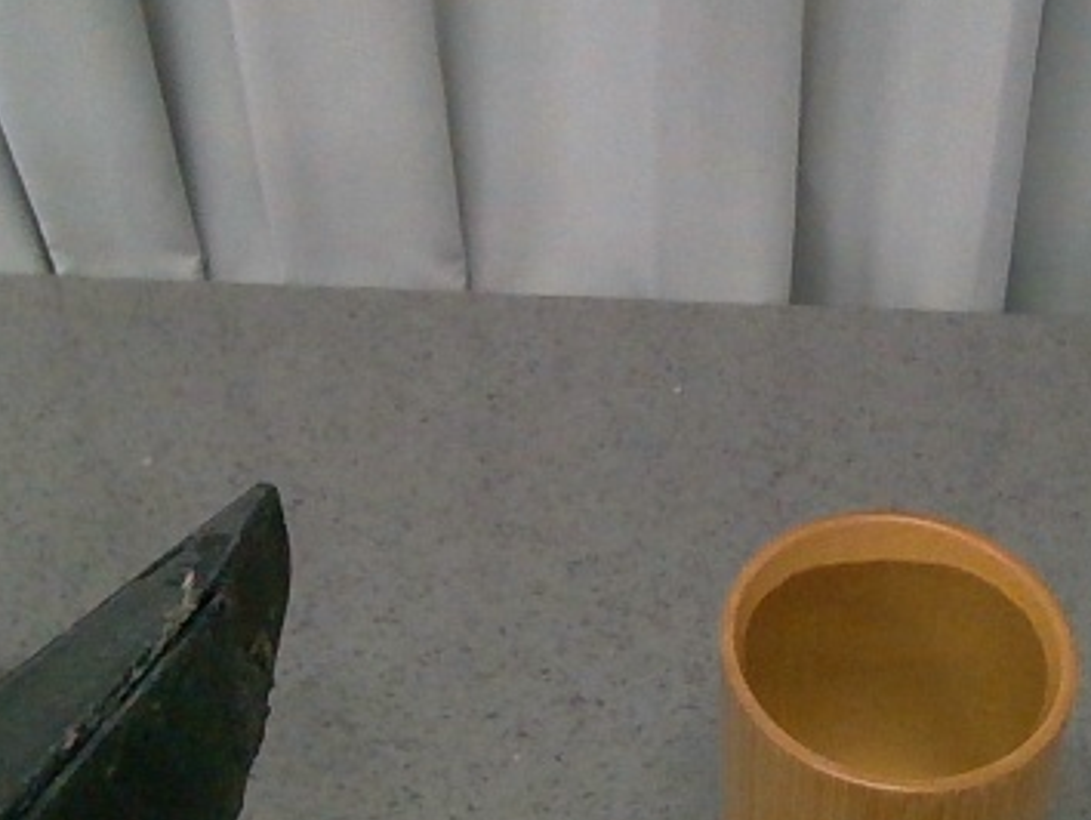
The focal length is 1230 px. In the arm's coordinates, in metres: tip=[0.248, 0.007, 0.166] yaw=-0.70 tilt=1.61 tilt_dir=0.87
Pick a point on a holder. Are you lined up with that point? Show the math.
Holder: pixel (895, 744)
Going straight down, the gripper lands: below the image
Error right in the image ≈ 0.049 m
Error up in the image ≈ 0.158 m
Image right, in the arm's axes = (cos(yaw), sin(yaw)) = (cos(-0.70), sin(-0.70)) = (0.765, -0.644)
Image up, in the arm's axes = (-sin(yaw), cos(yaw)) = (0.644, 0.765)
Move = error right × image right + error up × image up = 0.049 × (0.765, -0.644) + 0.158 × (0.644, 0.765) = (0.139, 0.089) m
Target = tip + move = (0.248, 0.007) + (0.139, 0.089) = (0.387, 0.096) m
Distance to move = √(0.139² + 0.089²) = 0.165 m
Lined up (within 0.02 m)? 0.165 ≥ 0.02, so no
